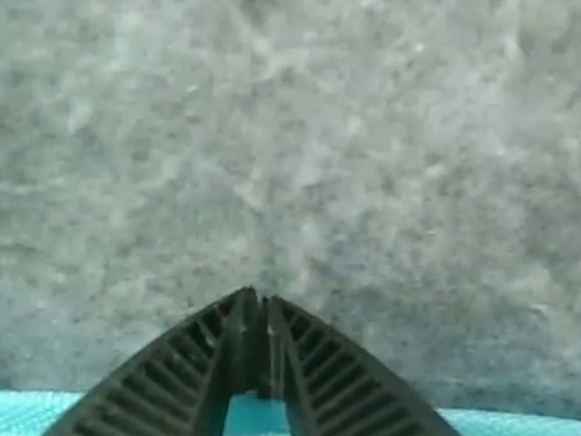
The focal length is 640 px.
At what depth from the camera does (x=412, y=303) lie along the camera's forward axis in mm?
128

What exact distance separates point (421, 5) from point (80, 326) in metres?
0.094

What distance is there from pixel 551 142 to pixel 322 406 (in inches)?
2.59

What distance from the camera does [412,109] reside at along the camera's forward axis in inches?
4.83

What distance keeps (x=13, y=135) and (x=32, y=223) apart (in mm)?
18

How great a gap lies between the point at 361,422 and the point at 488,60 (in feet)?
0.229

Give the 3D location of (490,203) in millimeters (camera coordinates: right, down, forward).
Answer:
(39, -3, 123)

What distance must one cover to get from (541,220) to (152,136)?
7.8cm

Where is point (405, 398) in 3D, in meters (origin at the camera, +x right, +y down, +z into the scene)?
(0.018, 0.028, 0.099)

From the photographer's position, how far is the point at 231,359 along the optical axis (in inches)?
4.62

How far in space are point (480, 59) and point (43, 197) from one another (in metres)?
0.090

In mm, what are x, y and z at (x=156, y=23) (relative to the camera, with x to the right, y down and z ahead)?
(-26, -38, 126)

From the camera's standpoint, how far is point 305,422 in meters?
0.096

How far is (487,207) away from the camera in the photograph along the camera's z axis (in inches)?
4.86

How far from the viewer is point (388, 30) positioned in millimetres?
121

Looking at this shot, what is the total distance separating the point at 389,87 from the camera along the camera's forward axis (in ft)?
0.402

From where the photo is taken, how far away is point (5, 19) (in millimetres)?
128

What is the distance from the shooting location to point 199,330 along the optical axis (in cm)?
11.7
